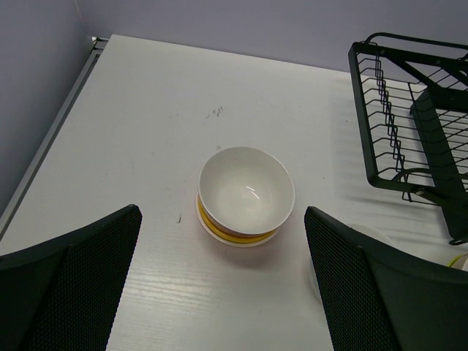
How far must the fingertips go to be at the white bowl located at (246, 186)?
Answer: 23.2 centimetres.
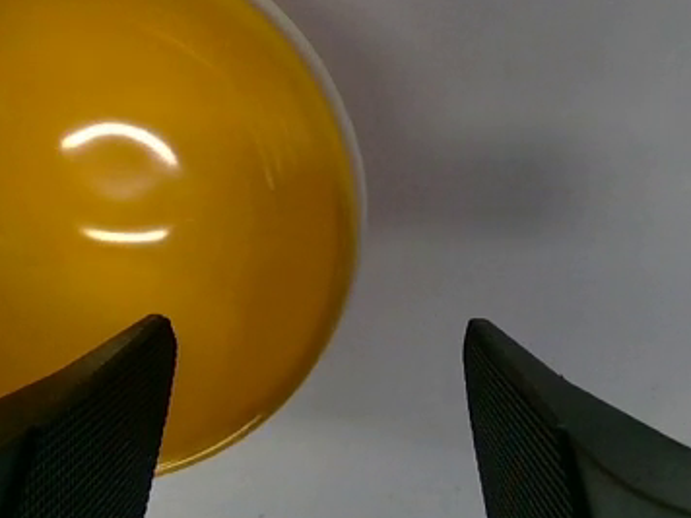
How far must the fingertips go to be at the yellow bowl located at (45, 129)?
Answer: 7.4 centimetres.
